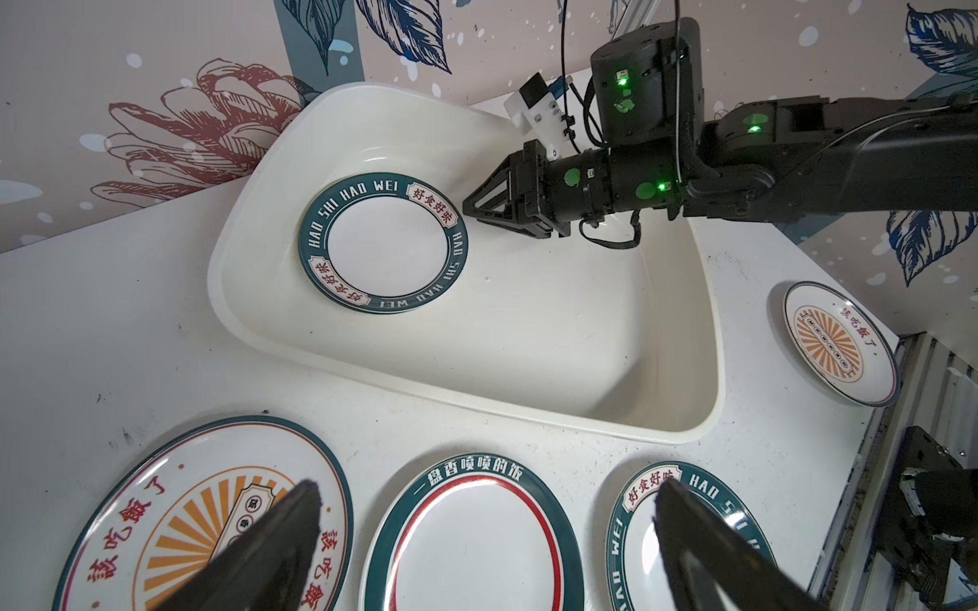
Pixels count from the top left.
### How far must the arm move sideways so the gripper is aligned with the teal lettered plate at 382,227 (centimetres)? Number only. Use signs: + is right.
-11.9

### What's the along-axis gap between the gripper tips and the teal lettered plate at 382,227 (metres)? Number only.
0.341

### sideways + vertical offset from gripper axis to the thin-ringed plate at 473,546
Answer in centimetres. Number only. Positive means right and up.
(-0.9, -22.0)

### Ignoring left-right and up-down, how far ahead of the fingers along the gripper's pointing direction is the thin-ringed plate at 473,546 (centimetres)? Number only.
11.3

